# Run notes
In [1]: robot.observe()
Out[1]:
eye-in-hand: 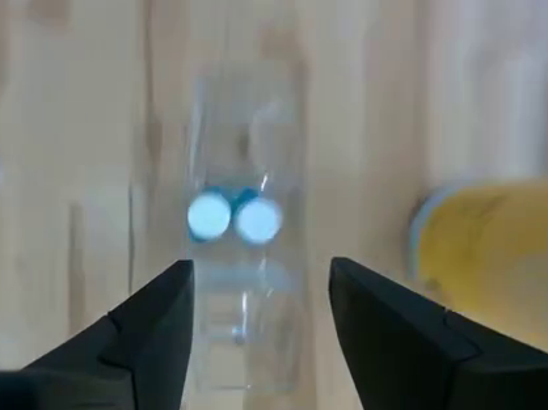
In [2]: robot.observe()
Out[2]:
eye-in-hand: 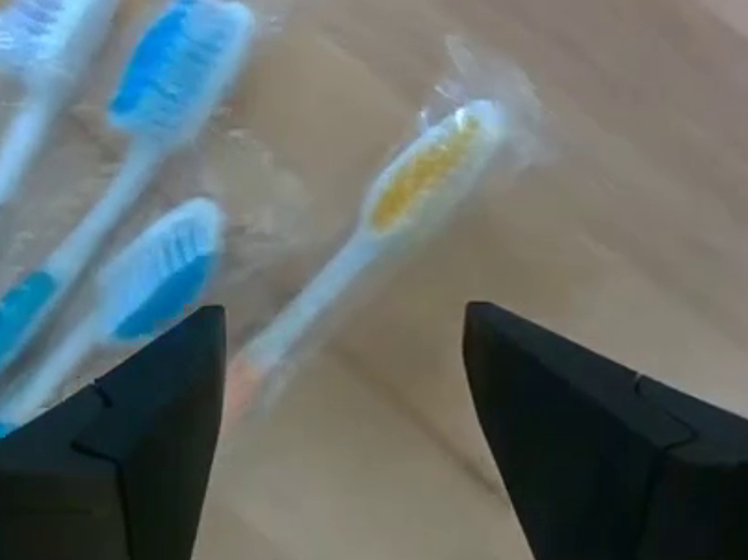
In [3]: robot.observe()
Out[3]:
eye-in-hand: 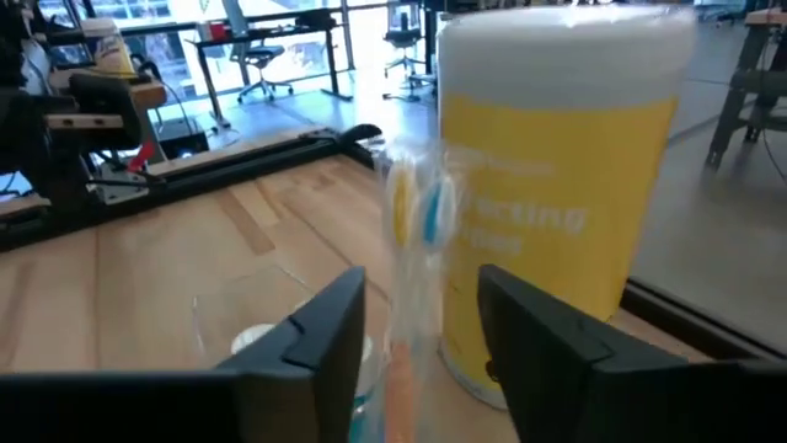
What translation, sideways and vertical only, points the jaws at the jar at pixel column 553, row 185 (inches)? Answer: 2.2 inches right, 0.4 inches up
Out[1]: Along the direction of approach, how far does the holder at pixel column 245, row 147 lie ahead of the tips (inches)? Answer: approx. 9.0 inches
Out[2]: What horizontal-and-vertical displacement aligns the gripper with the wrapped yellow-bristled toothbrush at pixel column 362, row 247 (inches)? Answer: 0.1 inches right, 0.4 inches up
